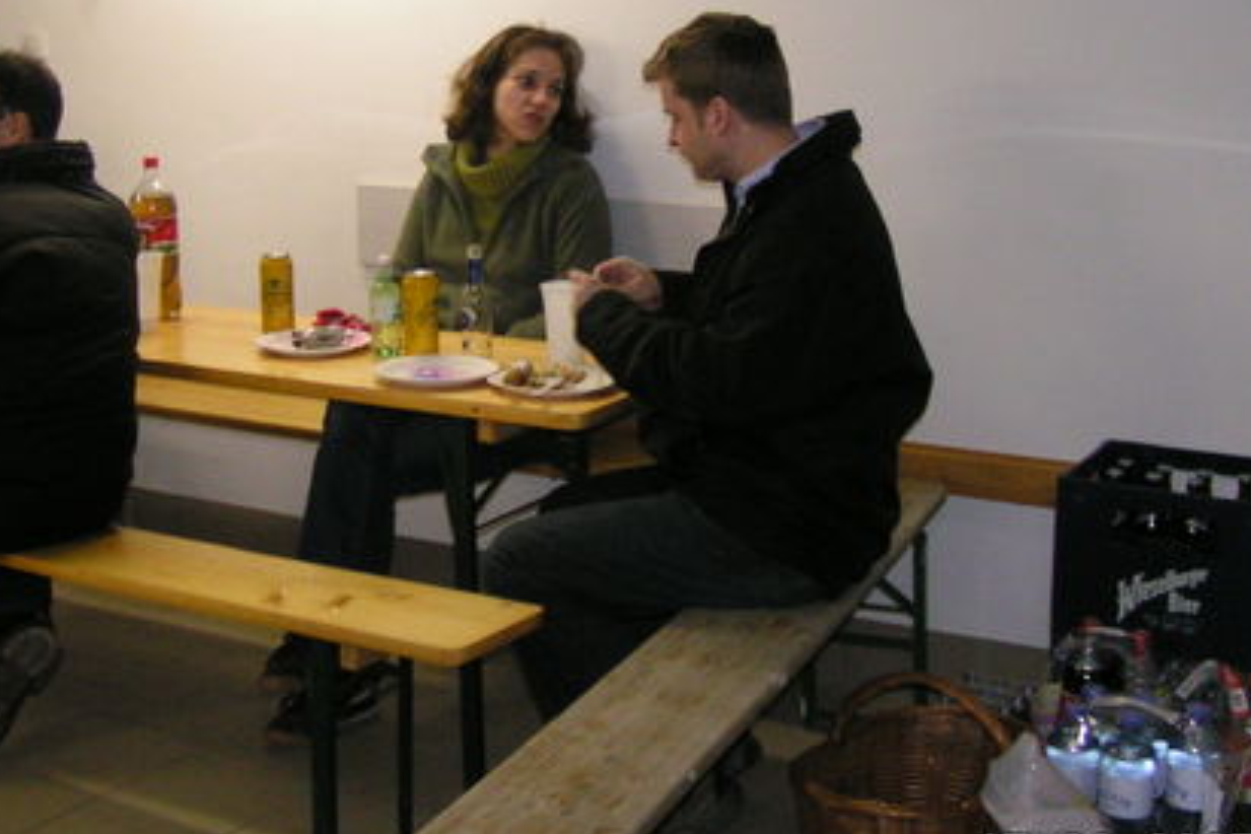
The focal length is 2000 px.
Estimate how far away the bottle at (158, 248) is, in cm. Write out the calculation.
Endpoints: (148, 155), (169, 321)
Real span ≈ 38.5 cm
Span in pixels = sqrt((169 - 148)^2 + (321 - 155)^2) = 167 px
Depth = focal length * real span / span in pixels = 2000 * 38.5 / 167 = 461.1 cm
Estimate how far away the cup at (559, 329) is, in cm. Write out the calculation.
Endpoints: (558, 279), (566, 368)
Real span ≈ 17.9 cm
Span in pixels = sqrt((566 - 558)^2 + (368 - 279)^2) = 89 px
Depth = focal length * real span / span in pixels = 2000 * 17.9 / 89 = 402.2 cm
